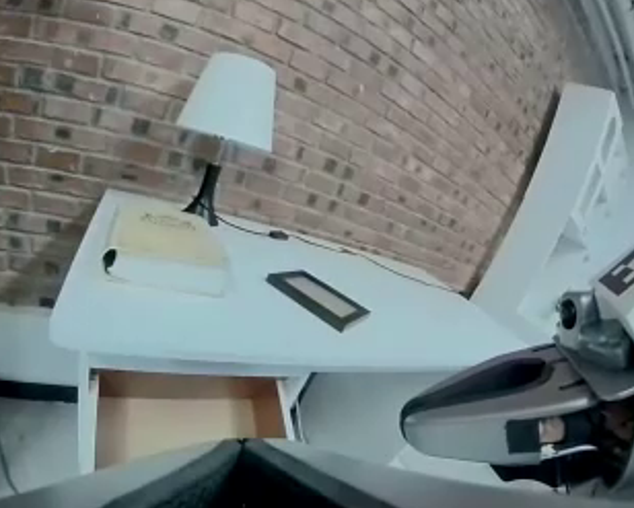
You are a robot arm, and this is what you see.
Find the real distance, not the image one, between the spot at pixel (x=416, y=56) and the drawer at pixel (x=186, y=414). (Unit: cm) 119.2
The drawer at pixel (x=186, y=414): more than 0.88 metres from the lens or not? no
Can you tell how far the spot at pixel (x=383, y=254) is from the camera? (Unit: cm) 125.5
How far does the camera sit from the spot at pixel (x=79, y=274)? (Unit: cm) 28.5
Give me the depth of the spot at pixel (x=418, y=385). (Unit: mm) 869
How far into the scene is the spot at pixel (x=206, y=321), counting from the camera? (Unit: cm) 32.4
